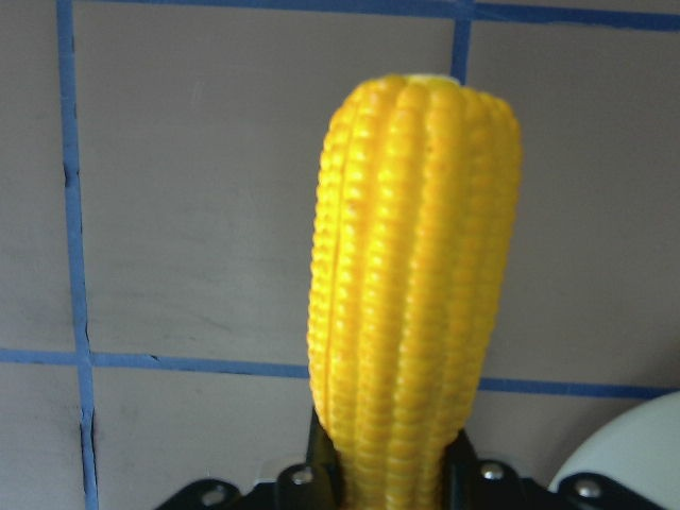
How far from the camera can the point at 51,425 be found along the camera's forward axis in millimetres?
358

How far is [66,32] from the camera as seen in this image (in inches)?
11.71

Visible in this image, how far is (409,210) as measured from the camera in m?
0.103

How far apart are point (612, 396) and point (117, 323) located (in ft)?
1.132

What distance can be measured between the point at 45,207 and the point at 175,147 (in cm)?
9.8

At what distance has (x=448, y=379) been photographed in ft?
0.386

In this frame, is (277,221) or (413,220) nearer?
(413,220)

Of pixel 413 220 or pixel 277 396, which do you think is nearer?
pixel 413 220

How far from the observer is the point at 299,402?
0.347 m

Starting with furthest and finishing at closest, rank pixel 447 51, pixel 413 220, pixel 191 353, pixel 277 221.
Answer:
pixel 191 353
pixel 277 221
pixel 447 51
pixel 413 220

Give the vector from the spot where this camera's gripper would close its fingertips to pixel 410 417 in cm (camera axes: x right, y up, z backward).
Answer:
(0.4, 1.9, 4.2)

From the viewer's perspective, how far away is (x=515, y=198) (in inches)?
4.39

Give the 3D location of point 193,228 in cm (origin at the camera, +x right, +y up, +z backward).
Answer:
(-9.9, 1.6, -32.2)

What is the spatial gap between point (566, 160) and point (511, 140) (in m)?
0.225

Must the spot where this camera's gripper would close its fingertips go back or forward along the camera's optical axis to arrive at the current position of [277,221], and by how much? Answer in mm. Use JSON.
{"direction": "forward", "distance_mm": 159}

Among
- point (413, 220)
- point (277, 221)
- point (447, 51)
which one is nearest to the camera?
point (413, 220)

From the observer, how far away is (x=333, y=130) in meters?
0.116

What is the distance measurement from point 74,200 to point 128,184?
3.8cm

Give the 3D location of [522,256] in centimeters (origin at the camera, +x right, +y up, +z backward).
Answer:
(11.5, -0.2, -31.9)

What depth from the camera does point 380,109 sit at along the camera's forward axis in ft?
0.341

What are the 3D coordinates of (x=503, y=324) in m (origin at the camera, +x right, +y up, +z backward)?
(0.106, -0.047, -0.329)

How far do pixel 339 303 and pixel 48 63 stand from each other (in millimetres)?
291

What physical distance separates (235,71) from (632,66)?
238mm

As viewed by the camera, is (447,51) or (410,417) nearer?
(410,417)

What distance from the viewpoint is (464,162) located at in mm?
101

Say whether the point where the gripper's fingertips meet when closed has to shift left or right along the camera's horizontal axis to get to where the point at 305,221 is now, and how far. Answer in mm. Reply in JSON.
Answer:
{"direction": "left", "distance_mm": 37}

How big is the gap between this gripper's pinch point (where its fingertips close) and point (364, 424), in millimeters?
43
